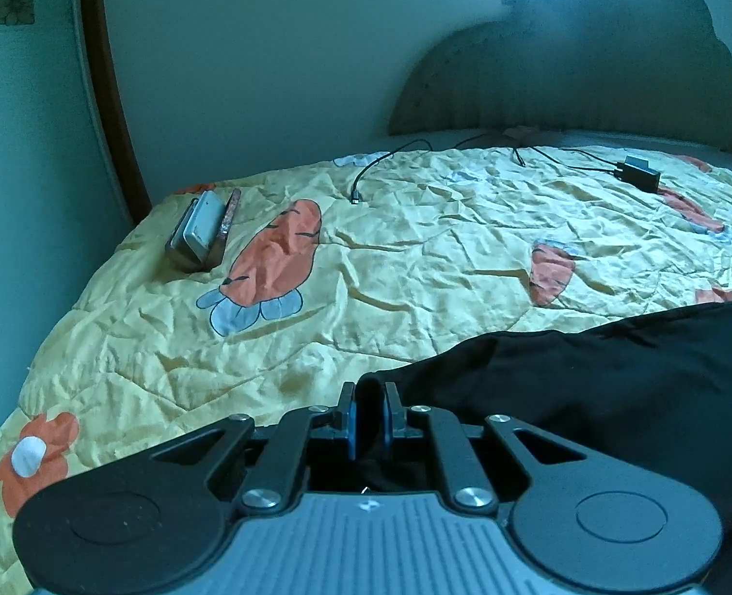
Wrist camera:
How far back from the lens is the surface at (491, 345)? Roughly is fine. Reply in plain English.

The distance from the camera to the surface at (491, 345) is 8 in.

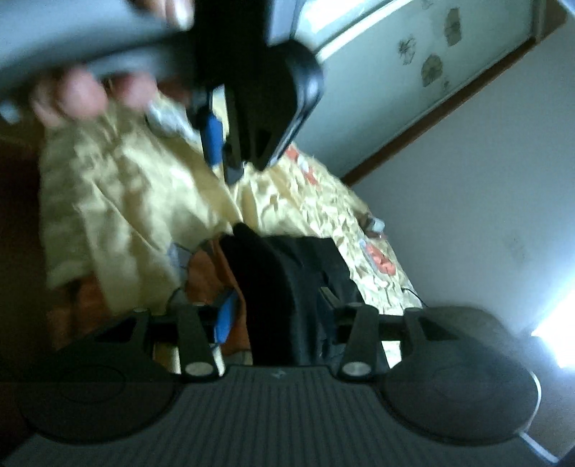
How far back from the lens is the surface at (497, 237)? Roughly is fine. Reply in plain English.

The distance from the camera to the surface at (497, 237) is 35 in.

